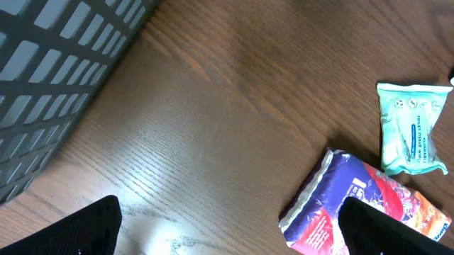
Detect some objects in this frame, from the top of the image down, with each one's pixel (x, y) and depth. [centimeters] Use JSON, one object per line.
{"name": "gray plastic basket", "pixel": [55, 55], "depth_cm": 16.6}
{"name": "light blue wipes packet", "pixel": [409, 114], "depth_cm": 29.2}
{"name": "purple tissue packet", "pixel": [310, 226], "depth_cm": 27.0}

